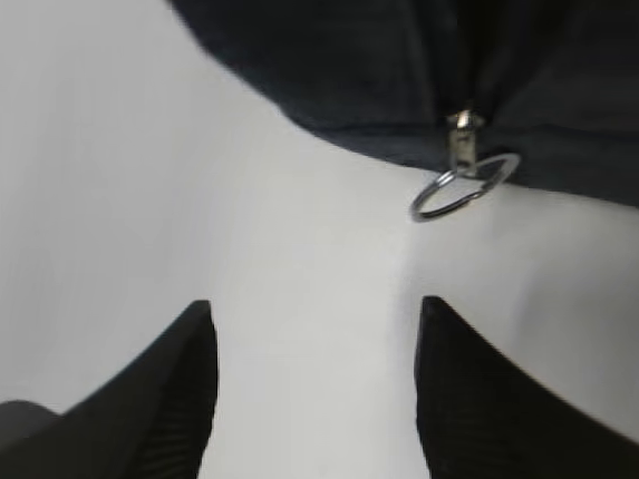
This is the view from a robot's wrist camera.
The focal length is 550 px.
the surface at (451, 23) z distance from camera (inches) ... 3.3
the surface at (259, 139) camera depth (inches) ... 9.8
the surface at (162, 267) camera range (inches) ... 10.5
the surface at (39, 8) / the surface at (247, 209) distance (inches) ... 6.8
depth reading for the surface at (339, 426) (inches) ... 9.1
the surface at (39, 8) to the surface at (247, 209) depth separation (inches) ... 1.9
